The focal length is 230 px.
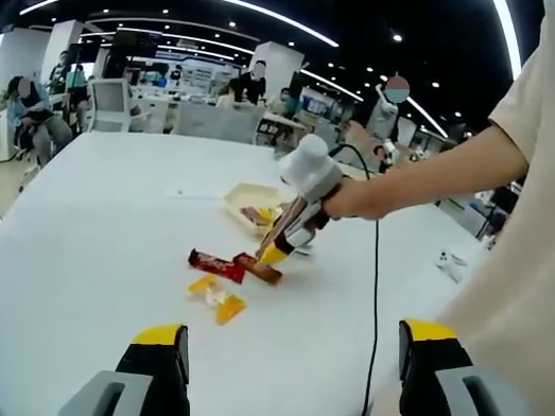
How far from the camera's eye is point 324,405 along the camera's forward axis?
0.19 metres

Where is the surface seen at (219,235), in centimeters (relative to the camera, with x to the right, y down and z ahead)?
(-11.7, 5.3, 43.7)

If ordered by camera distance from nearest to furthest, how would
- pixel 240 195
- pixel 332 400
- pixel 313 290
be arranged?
pixel 332 400 → pixel 313 290 → pixel 240 195

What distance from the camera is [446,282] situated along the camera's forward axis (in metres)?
0.53

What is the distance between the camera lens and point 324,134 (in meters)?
4.85

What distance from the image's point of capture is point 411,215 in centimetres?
100.2

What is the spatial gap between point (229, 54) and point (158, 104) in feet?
13.69

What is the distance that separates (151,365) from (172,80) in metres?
6.60

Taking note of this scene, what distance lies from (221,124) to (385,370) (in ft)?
4.18

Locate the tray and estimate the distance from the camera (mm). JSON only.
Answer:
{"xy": [245, 194], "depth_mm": 600}

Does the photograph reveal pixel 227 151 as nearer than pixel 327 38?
Yes

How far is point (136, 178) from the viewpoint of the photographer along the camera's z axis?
52.3 cm

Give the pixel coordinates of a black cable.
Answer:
(376, 277)

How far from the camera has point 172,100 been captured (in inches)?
89.22

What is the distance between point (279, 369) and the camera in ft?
0.75

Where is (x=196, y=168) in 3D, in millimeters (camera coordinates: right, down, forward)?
(-263, -131, 694)

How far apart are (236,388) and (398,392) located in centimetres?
23.9

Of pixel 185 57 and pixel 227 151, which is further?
pixel 185 57

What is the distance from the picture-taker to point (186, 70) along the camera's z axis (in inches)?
193.18

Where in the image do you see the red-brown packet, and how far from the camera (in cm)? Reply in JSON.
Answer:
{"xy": [259, 266], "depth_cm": 37.9}
